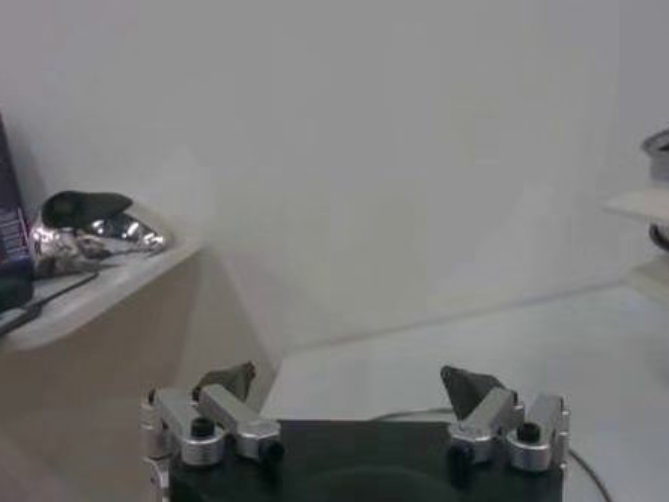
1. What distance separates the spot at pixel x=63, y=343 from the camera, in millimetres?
818
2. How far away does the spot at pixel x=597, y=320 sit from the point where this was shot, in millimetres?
600
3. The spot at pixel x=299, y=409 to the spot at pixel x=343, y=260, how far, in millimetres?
229
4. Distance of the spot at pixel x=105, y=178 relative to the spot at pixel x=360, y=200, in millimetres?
382
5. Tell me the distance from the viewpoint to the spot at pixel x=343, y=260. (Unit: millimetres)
728
